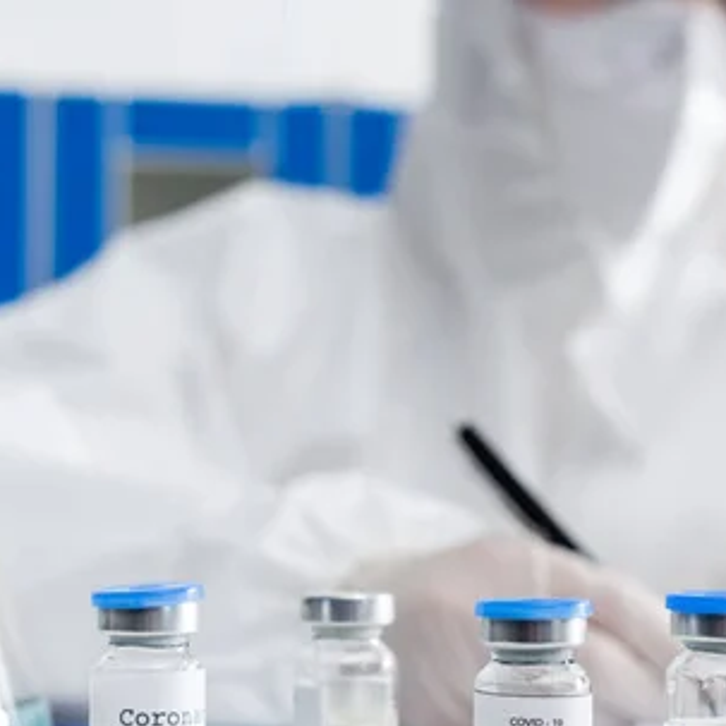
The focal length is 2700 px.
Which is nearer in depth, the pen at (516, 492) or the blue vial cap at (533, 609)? I'd say the blue vial cap.
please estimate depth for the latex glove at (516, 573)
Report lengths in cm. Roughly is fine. 81 cm or so.
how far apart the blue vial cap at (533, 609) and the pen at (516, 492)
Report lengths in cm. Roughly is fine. It's about 35 cm.
